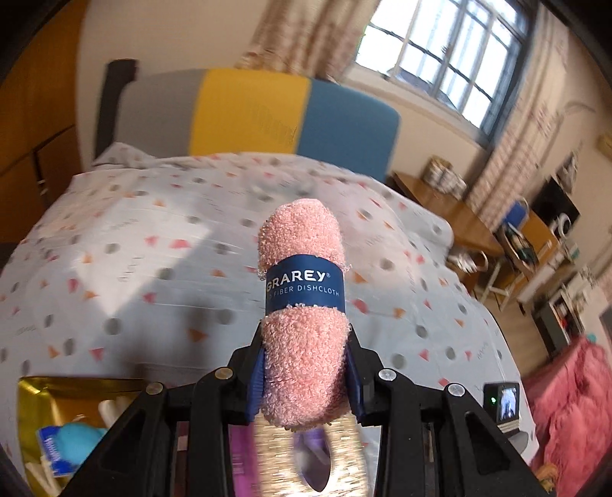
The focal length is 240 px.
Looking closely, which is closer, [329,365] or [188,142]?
[329,365]

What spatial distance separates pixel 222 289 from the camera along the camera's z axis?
0.403 meters

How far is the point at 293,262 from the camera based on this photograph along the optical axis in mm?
124

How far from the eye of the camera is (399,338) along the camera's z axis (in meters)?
0.421

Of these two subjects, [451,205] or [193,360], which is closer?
[193,360]

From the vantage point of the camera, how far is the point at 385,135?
0.761 metres

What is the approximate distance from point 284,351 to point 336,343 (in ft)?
0.074

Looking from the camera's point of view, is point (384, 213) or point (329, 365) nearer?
point (329, 365)

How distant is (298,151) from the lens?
0.759 m

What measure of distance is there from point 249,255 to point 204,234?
11.0cm

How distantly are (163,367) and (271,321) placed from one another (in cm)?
28.4

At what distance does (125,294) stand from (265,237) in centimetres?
35.1

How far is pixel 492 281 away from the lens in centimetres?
132.0

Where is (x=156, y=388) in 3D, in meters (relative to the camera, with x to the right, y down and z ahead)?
(-0.056, 0.046, 0.067)

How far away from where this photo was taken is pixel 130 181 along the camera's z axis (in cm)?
51.7

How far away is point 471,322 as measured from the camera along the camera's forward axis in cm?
50.1

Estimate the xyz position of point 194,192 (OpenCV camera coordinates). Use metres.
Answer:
(-0.292, -0.201, 0.558)

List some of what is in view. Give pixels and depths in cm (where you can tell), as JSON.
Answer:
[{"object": "headboard", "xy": [249, 111], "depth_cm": 65.9}, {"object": "pink blanket", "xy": [570, 413]}, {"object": "gold box", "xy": [57, 421]}, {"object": "wooden desk", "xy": [440, 207], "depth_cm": 95.1}, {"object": "rolled pink dishcloth", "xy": [302, 268], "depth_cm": 12.1}, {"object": "bed", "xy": [134, 249], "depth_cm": 38.1}]
